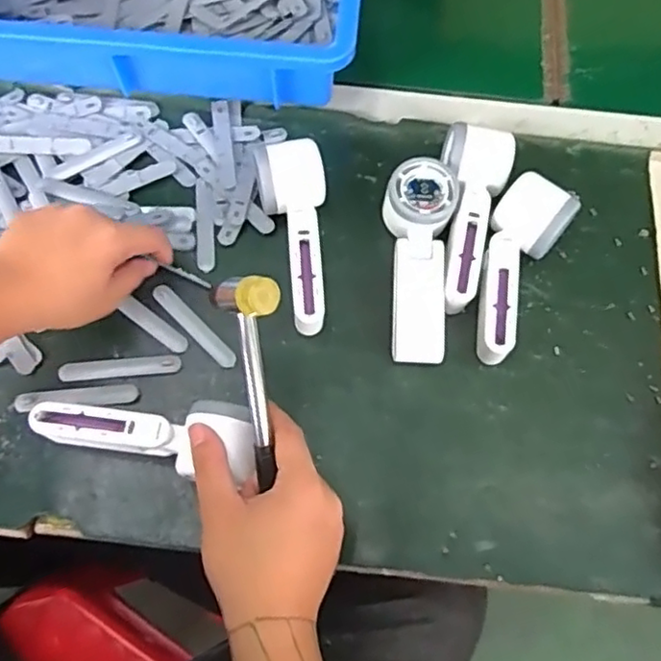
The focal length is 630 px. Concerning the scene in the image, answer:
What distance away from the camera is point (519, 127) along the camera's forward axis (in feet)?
2.039

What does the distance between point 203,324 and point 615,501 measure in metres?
0.359

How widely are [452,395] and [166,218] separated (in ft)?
0.966

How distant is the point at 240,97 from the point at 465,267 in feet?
0.895

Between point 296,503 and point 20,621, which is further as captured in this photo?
point 20,621

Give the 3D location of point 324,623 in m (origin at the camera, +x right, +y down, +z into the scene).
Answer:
(-0.005, 0.247, 0.535)

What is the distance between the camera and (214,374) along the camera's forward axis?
1.705ft

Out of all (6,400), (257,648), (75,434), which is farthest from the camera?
(6,400)

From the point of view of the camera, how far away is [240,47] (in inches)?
20.51

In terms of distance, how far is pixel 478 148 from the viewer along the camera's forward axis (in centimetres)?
55.5

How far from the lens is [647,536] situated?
1.574 ft

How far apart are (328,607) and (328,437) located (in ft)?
0.506

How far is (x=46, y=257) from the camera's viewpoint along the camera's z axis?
0.445 meters

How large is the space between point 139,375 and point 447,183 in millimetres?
302

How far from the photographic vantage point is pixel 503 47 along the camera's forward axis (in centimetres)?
83.3

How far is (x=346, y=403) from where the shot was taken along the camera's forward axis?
0.519 m

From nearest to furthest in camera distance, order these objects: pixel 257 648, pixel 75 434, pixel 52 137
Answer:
1. pixel 257 648
2. pixel 75 434
3. pixel 52 137

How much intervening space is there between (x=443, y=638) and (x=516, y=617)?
2.900 feet

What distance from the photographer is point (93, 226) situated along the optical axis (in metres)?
0.462

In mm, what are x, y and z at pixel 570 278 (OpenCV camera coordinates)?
(212, -46, 563)

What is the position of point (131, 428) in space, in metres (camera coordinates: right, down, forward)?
(-0.146, 0.072, 0.461)

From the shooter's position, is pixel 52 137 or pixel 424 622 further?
pixel 52 137

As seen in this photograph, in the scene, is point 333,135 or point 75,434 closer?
point 75,434
